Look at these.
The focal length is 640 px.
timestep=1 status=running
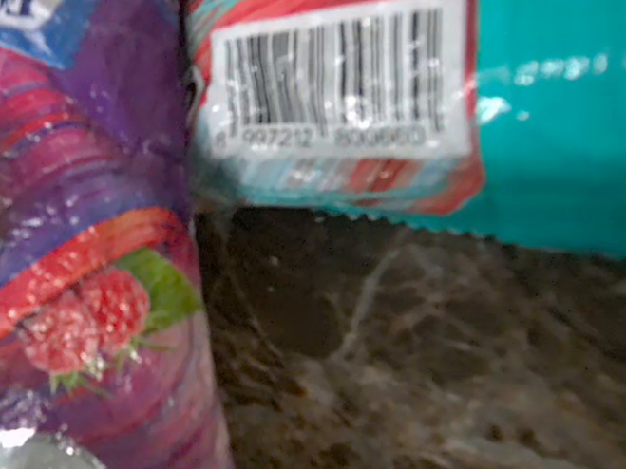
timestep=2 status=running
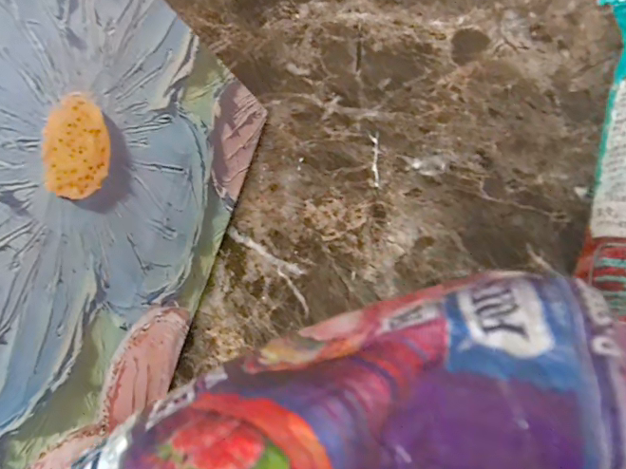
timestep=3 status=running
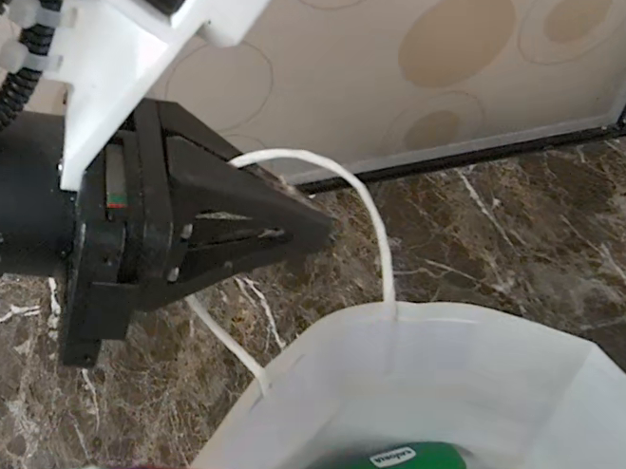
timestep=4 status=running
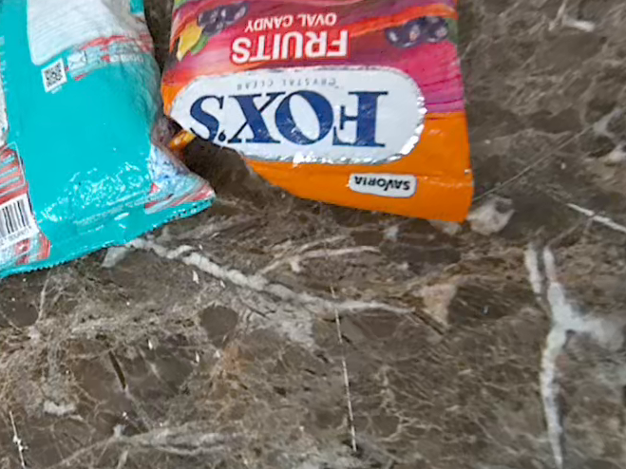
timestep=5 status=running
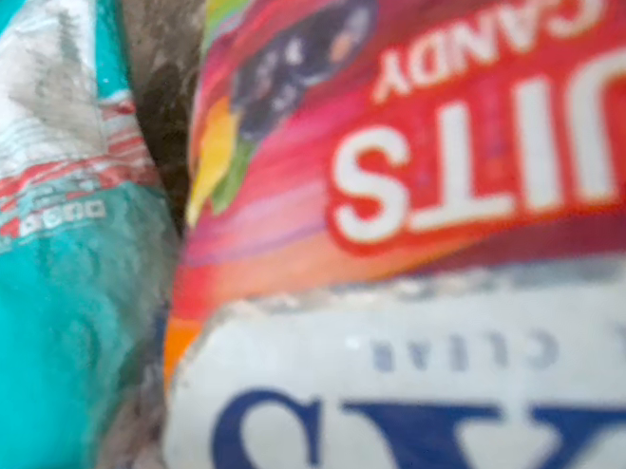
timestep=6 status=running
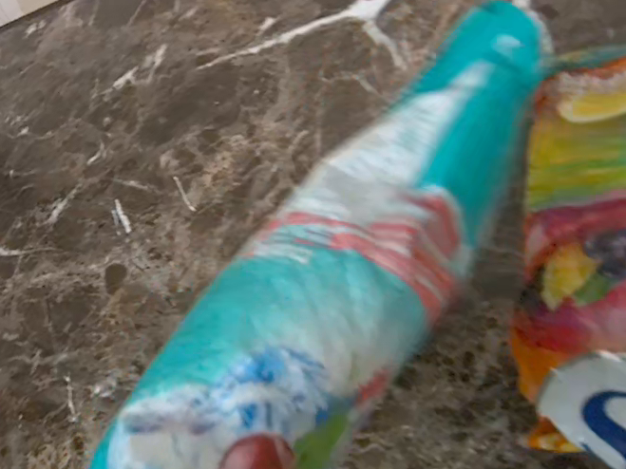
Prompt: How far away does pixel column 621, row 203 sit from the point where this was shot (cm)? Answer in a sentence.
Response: From the viewpoint of this photo, pixel column 621, row 203 is 20.0 cm away.

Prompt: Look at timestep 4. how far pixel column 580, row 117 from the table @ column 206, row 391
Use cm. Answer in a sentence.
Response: Pixel column 580, row 117 and the table @ column 206, row 391 are 17.5 cm apart.

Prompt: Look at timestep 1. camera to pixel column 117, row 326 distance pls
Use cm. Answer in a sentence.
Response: The depth of pixel column 117, row 326 is 8.6 cm.

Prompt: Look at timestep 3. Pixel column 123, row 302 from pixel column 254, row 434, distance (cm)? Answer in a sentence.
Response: distance from pixel column 123, row 302 to pixel column 254, row 434 is roughly 10.0 cm

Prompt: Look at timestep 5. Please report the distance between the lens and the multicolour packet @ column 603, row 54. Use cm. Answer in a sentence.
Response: From the lens, the multicolour packet @ column 603, row 54 is about 5.6 cm away.

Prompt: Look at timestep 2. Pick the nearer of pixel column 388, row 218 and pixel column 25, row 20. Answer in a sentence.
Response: Of pixel column 388, row 218 and pixel column 25, row 20, the one in front from the camera's view is pixel column 25, row 20.

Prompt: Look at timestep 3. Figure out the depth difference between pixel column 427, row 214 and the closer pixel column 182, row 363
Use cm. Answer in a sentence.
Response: Behind pixel column 182, row 363, at a greater camera distance, sits pixel column 427, row 214, by 11.0 cm.

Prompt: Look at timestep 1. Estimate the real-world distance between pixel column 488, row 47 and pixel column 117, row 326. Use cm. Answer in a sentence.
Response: Going straight from pixel column 488, row 47 to pixel column 117, row 326 covers 5.5 cm.

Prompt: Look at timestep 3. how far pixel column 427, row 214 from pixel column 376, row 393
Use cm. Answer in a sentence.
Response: The straight-line distance between pixel column 427, row 214 and pixel column 376, row 393 is 34.3 cm.

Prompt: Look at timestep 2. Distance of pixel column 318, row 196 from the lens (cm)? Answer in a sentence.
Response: Pixel column 318, row 196 lies at roughly 31.4 cm from the camera.

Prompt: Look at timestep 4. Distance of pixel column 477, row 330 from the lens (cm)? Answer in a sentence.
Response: Measured from the camera, pixel column 477, row 330 is 26.0 cm away.

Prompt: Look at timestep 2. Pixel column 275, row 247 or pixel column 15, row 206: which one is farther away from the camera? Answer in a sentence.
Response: Comparing how far pixel column 275, row 247 and pixel column 15, row 206 are from the camera, the farther is pixel column 275, row 247.

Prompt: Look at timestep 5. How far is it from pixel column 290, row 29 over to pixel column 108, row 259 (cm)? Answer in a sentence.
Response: Pixel column 290, row 29 and pixel column 108, row 259 are 4.3 cm apart.

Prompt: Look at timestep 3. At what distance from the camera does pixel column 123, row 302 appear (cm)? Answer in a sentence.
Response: Pixel column 123, row 302 has a depth from the camera of 19.6 cm.

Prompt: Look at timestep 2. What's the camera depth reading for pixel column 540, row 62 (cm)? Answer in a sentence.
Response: Looking through the camera, pixel column 540, row 62 is about 29.8 cm away.

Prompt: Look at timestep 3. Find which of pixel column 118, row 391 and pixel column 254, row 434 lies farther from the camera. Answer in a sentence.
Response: Seen from the camera, of pixel column 118, row 391 and pixel column 254, row 434 the further one is pixel column 118, row 391.

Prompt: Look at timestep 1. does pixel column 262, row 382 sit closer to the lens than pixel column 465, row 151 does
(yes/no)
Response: No.

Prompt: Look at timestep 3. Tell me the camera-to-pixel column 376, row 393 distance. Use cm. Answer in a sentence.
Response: Measured from the camera, pixel column 376, row 393 is 33.4 cm away.

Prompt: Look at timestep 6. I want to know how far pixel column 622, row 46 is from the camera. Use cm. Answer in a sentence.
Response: Pixel column 622, row 46 appears at a camera distance of 25.7 cm.

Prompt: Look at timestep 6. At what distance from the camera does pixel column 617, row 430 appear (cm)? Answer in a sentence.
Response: Pixel column 617, row 430 lies at roughly 17.5 cm from the camera.

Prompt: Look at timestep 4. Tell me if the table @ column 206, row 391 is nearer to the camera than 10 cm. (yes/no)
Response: No.

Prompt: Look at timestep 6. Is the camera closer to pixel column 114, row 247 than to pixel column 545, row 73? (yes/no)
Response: No.

